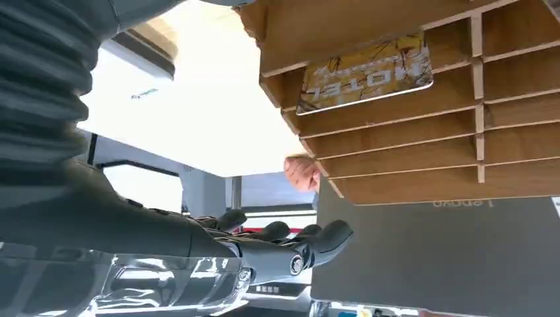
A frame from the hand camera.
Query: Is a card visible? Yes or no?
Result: yes
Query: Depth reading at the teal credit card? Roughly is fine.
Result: I don't see any teal credit card in this image.
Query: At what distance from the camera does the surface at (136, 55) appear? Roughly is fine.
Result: about 222 mm
